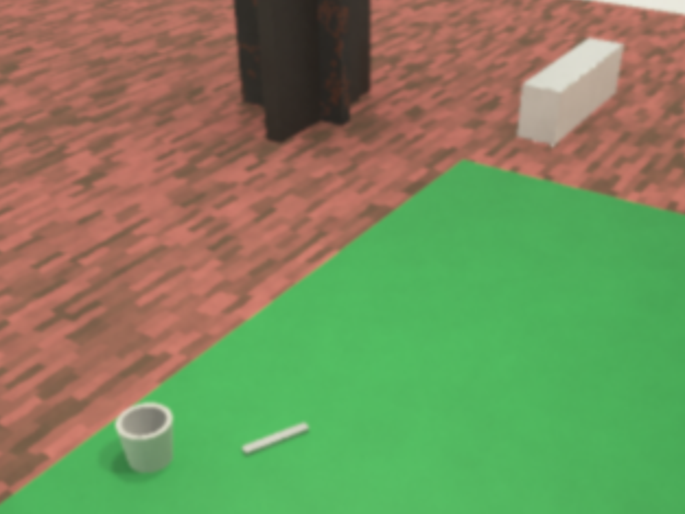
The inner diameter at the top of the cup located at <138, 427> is 1.7 inches.
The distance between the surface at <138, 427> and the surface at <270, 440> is 5.0 inches.
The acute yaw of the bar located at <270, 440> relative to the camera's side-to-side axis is 30°.
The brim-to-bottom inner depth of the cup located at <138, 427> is 1.7 inches.
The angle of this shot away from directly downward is 60°.
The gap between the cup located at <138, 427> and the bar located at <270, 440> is 2.6 inches.
